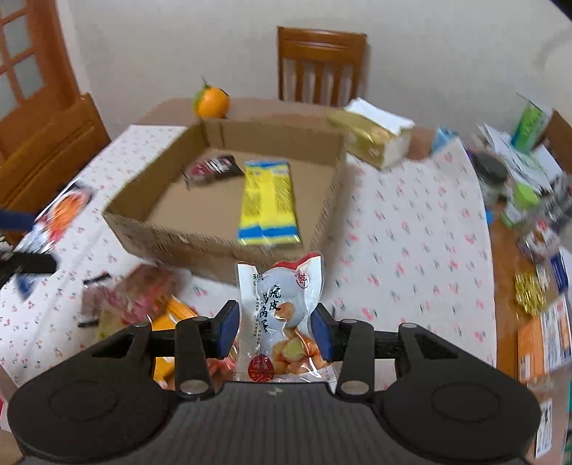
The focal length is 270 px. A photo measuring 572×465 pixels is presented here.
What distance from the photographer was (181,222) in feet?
1.139

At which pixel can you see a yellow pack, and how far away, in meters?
[268,203], 0.345 meters

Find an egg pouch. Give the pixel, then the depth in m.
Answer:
(281, 316), 0.132 m

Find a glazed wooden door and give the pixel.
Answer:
(18, 56)

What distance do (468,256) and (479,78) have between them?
110.6cm

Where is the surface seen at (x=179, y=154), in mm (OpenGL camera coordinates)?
(-170, 126, -403)

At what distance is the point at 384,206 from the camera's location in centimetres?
38.9

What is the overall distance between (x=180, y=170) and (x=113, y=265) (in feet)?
0.606

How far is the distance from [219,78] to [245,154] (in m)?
1.106

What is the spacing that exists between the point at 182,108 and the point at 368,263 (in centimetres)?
61.0

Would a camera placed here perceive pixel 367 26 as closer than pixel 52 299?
No

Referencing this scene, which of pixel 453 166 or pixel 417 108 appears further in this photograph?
pixel 417 108

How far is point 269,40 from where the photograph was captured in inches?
41.56

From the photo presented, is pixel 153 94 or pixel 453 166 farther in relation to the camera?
pixel 153 94

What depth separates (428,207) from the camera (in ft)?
1.281

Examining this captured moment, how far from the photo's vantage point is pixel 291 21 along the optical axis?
3.140ft

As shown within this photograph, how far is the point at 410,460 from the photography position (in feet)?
0.101

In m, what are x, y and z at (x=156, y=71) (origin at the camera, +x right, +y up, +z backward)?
(-0.756, 0.978, -1.288)

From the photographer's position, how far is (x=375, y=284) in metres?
0.304

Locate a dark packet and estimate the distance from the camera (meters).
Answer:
[212, 168], 0.399 meters

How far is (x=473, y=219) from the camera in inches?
13.57
